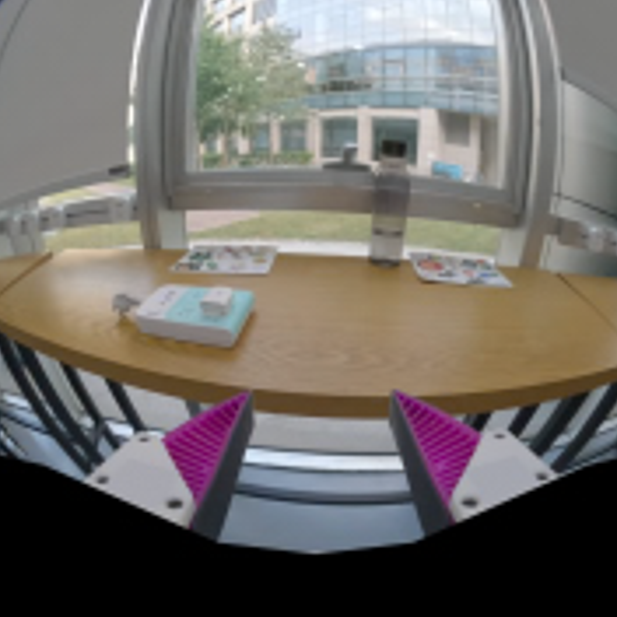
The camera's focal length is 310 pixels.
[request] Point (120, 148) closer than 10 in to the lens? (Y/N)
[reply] N
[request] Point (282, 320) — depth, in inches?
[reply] about 17.0 in
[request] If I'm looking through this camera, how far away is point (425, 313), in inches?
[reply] about 17.5 in
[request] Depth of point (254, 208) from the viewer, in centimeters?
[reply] about 69.6 cm
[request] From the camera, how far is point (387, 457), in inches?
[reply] about 47.0 in
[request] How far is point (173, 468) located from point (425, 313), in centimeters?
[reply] about 42.6 cm
